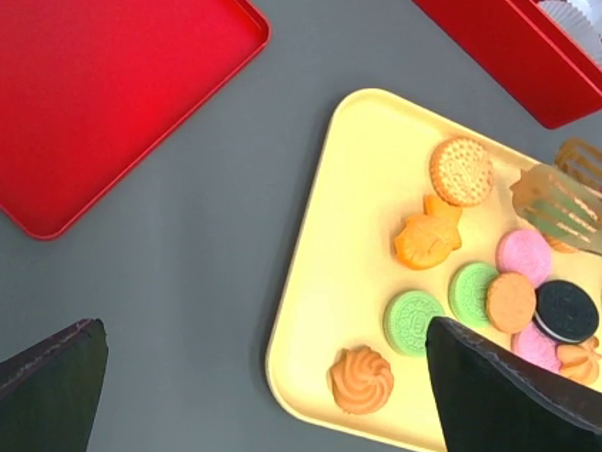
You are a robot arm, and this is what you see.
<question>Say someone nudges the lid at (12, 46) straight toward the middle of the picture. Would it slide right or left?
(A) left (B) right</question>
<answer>(B)</answer>
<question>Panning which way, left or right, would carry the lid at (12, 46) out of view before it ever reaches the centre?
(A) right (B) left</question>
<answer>(A)</answer>
